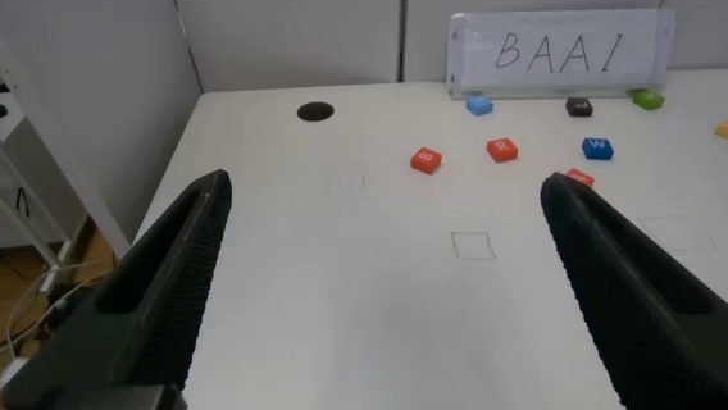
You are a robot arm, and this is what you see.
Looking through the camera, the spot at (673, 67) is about 28.9 inches away.
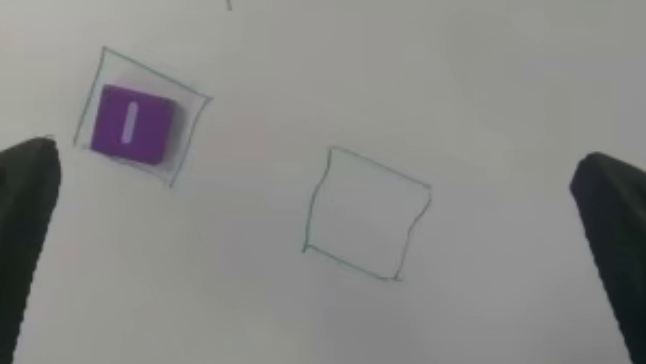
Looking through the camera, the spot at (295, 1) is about 12.3 inches away.
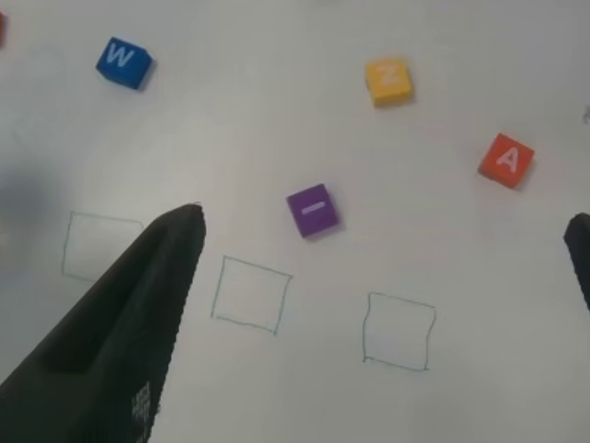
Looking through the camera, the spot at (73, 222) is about 15.5 inches away.
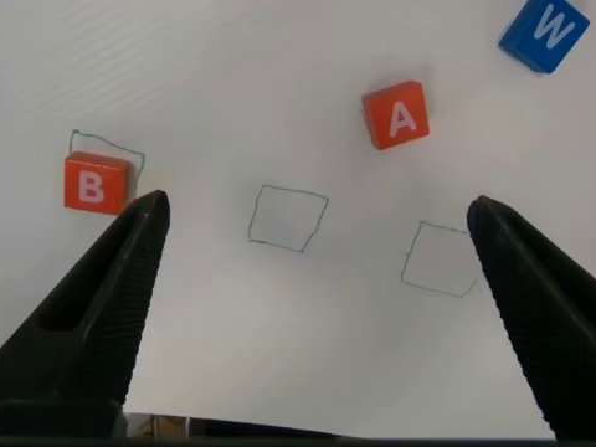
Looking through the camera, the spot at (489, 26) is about 8.5 inches away.
